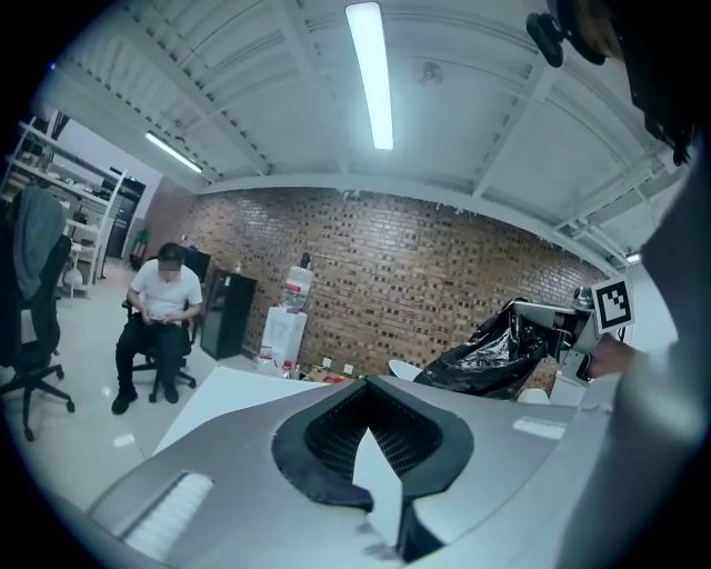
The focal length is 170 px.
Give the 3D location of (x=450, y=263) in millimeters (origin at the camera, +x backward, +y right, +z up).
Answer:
(-1624, 959, 249)

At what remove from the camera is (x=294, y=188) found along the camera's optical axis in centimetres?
207.5

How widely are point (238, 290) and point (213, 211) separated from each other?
2.039 meters

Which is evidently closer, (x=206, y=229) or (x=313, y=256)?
(x=313, y=256)

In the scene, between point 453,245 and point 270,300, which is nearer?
point 453,245

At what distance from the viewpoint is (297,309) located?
157.0cm

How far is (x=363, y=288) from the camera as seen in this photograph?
1.749m

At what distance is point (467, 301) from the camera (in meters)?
1.552

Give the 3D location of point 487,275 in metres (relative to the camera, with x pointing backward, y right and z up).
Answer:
(-1.540, 1.370, 0.135)

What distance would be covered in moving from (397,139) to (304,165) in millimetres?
1401

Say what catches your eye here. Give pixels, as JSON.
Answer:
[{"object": "bag", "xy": [494, 352]}]

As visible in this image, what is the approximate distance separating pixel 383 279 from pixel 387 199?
3.153 ft

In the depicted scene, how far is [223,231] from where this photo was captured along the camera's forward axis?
7.340ft

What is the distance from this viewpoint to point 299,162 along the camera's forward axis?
2.086 meters

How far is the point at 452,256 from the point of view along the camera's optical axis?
1.628 metres

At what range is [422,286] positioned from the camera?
5.414 feet

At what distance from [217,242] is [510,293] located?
4.142 metres
